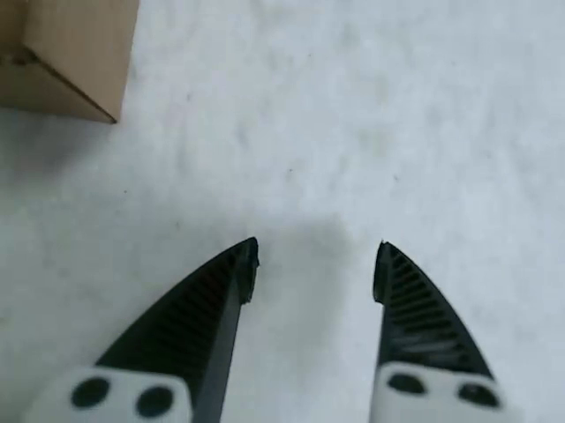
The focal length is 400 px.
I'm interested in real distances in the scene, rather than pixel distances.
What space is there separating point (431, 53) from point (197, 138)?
4.16 inches

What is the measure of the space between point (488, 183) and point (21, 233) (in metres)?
0.189

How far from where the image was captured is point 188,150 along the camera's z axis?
0.159 meters

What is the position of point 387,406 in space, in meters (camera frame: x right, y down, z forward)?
(0.018, 0.037, 0.075)

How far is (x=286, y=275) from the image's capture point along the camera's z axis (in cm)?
16.0

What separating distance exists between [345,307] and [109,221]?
9.8 centimetres

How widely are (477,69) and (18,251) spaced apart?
199 millimetres

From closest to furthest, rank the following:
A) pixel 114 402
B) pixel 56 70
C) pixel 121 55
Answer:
pixel 114 402, pixel 56 70, pixel 121 55

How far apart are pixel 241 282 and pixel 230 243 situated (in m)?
0.037

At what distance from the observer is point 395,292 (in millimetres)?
110

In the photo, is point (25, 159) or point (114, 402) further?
point (25, 159)

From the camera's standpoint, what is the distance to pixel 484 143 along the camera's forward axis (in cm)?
17.4

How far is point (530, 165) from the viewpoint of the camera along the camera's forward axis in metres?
0.174

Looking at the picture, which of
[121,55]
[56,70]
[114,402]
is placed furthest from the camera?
[121,55]

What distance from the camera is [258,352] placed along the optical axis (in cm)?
15.5

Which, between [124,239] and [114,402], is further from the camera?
[124,239]

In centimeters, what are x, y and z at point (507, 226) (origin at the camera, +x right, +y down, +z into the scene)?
(9.3, 0.7, 17.3)

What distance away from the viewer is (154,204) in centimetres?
15.6

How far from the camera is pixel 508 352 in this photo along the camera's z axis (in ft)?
0.544

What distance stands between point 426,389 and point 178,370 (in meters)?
0.051

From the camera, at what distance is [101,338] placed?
14.8 cm

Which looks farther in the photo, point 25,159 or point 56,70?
point 25,159

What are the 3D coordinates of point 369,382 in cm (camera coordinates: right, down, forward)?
(3.1, 6.8, 16.0)
